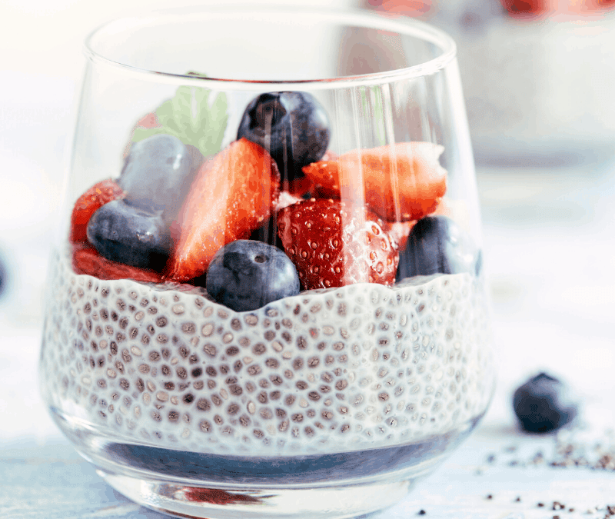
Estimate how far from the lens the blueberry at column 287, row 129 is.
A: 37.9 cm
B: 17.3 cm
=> B
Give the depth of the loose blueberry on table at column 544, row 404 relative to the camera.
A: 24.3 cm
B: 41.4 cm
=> A
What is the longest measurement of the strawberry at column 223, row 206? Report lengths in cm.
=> 2.5 cm
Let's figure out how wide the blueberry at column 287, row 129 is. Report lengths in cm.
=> 1.4 cm
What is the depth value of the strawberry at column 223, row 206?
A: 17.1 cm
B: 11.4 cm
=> A
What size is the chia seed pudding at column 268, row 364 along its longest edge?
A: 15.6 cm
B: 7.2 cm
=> B
